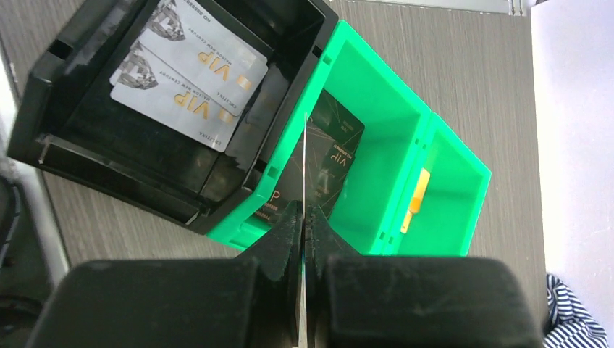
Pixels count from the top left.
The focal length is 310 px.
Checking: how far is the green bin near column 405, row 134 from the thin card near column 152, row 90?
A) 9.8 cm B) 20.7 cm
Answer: B)
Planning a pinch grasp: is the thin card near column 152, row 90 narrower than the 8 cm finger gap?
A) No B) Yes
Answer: B)
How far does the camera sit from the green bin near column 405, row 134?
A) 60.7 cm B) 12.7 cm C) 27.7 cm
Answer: C)
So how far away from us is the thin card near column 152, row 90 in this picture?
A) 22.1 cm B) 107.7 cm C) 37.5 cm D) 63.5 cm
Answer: A)
